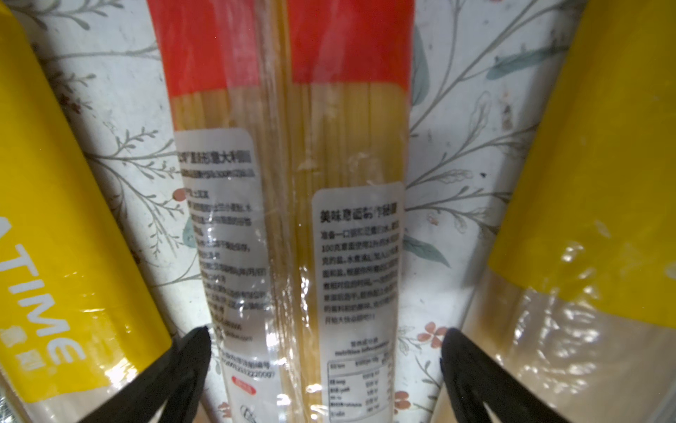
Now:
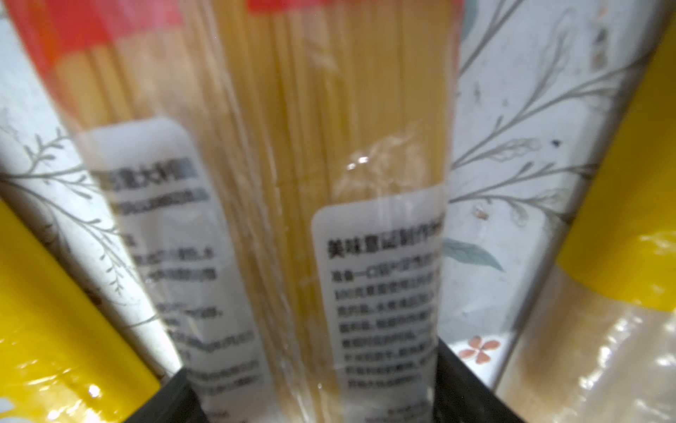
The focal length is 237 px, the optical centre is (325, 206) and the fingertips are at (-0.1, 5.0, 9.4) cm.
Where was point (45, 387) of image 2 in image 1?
[95, 316]
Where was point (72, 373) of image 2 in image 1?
[115, 309]
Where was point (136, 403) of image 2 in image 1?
[154, 348]
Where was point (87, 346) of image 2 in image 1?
[128, 291]
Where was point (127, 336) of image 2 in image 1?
[154, 293]
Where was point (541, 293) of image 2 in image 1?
[477, 287]
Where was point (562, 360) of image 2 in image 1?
[488, 339]
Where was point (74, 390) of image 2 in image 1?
[114, 323]
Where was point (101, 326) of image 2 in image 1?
[139, 280]
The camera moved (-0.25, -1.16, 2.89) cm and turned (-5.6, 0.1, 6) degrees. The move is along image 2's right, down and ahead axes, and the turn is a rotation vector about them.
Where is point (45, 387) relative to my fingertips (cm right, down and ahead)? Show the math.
Match in image 1: (95, 316)
Lens distortion: small
Without the rotation = (95, 316) rotated by (5.6, -0.1, -6) degrees = (115, 311)
Disparity in y = 311 - 387 = -76 px
Pixels from centre = 311 - 206 = 105 px
Depth = (focal length * move down - pixels from centre * move ahead) / disparity = (237 * (-1.16) - 105 * 2.89) / (-76) = (-274.92 - 303.45) / (-76) = -578.37 / (-76) = 7.6 cm
Right of the camera ~ -9.0 cm
Down from the camera ~ 5.5 cm
Offset = (right, down, depth) - fingertips = (-9.0, 5.5, 7.6) - (-0.1, 5.0, 9.4) = (-8.9, 0.5, -1.8) cm
Between the fingers? no
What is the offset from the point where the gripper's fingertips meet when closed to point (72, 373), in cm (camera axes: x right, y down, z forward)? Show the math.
Match in image 1: (115, 309)
Lens distortion: small
Without the rotation = (115, 309) rotated by (5.6, -0.1, -6) degrees = (133, 303)
Disparity in y = 303 - 373 = -70 px
Pixels from centre = 303 - 206 = 97 px
Depth = (focal length * move down - pixels from centre * move ahead) / disparity = (237 * (-1.16) - 97 * 2.89) / (-70) = (-274.92 - 280.33) / (-70) = -555.25 / (-70) = 7.9 cm
Right of the camera ~ -8.5 cm
Down from the camera ~ 5.3 cm
Offset = (right, down, depth) - fingertips = (-8.5, 5.3, 7.9) - (-0.1, 5.0, 9.4) = (-8.4, 0.3, -1.5) cm
Between the fingers? no
